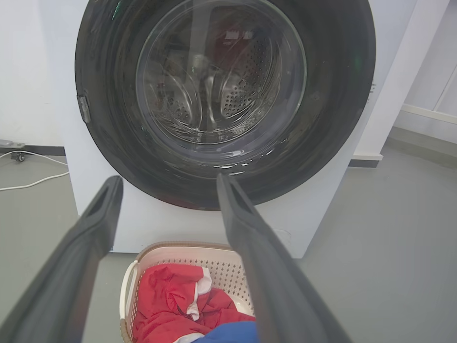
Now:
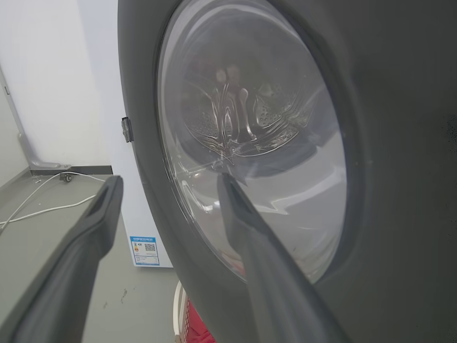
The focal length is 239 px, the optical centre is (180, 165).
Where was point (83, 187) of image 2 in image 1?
[37, 168]
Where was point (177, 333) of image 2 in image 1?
[122, 317]
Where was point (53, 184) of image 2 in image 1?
[3, 163]
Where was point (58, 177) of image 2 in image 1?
[9, 155]
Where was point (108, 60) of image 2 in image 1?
[64, 29]
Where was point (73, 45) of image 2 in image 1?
[32, 12]
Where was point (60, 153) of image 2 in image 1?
[13, 130]
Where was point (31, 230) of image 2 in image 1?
out of view
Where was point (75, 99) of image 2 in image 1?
[32, 72]
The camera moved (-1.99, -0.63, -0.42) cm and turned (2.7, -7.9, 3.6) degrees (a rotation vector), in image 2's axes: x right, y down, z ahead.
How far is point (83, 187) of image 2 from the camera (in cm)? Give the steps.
In image 1: (37, 168)
Lens distortion: small
Corrected for the turn = (37, 168) rotated by (-2.7, 7.9, -3.6) degrees = (79, 186)
Disparity in x = 79 - 83 = -4 px, too small to triangulate
Depth ≈ 114.8 cm
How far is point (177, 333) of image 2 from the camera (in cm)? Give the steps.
In image 1: (122, 317)
Lens distortion: small
Corrected for the turn = (122, 317) rotated by (-2.7, 7.9, -3.6) degrees = (165, 332)
Disparity in x = 165 - 177 = -12 px
Pixels from centre = 165 - 180 = -15 px
Depth = (focal length · move right - pixels from centre · move ahead) / disparity = (239 · (-1.99) - (-15) · (-0.42)) / (-12) = (-475.61 - 6.3) / (-12) = -481.91 / (-12) = 40.2 cm
